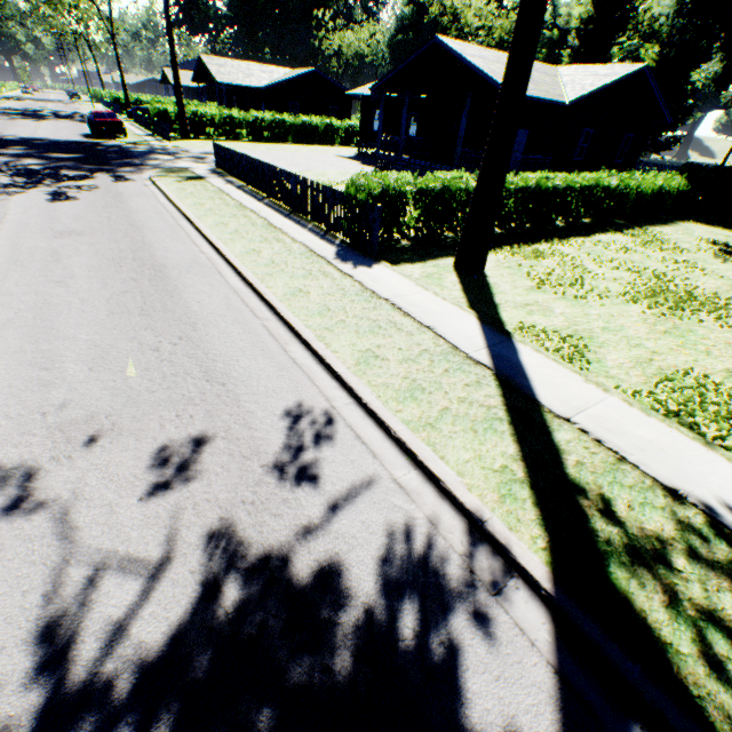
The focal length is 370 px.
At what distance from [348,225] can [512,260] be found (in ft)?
16.1

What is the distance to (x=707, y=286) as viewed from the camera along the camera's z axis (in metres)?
10.3

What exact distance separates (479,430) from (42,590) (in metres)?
4.28

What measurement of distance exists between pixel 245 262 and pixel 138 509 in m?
6.33

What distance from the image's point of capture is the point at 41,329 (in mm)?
5609

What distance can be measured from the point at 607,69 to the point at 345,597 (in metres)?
29.7

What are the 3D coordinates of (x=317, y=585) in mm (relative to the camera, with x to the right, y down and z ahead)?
(-393, 1770, 2957)

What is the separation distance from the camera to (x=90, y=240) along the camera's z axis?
9.03 m

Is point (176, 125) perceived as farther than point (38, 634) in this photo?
Yes

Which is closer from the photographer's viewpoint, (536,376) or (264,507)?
(264,507)

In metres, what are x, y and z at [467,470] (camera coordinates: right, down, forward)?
(1.09, 1.12, 3.93)

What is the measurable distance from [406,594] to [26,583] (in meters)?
2.91

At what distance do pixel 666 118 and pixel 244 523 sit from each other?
34390 millimetres

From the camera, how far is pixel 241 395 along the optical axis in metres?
4.79

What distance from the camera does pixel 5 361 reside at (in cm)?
490

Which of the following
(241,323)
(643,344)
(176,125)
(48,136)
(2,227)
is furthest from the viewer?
(176,125)

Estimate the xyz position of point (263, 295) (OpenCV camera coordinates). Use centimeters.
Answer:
(-199, -137, 711)

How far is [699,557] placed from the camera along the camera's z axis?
3324 millimetres

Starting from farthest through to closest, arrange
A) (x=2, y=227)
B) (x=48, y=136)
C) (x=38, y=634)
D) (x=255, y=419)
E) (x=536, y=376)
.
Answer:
(x=48, y=136) → (x=2, y=227) → (x=536, y=376) → (x=255, y=419) → (x=38, y=634)

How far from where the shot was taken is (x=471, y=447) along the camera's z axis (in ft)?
13.8

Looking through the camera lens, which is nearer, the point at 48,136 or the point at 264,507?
the point at 264,507

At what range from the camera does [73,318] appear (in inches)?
235

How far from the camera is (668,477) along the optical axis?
4.10 metres
